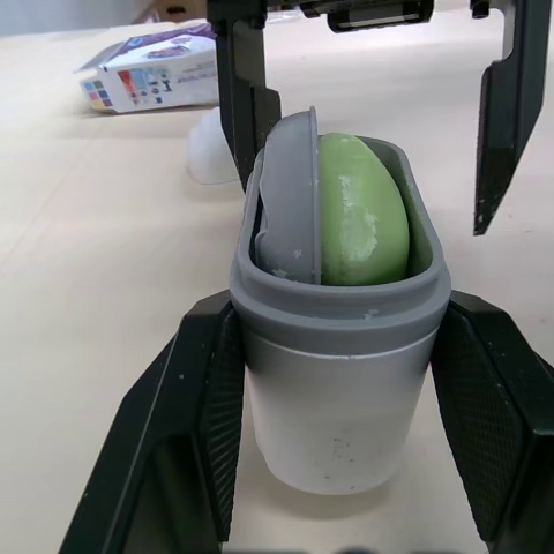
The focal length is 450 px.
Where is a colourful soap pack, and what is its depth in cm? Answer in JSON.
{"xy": [150, 81], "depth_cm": 31.2}
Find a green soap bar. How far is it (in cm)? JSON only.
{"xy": [365, 219], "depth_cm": 8.5}
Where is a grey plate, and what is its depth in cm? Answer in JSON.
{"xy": [289, 196], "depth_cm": 8.6}
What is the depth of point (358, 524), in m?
0.12
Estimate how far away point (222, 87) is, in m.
0.15
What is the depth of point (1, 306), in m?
0.20
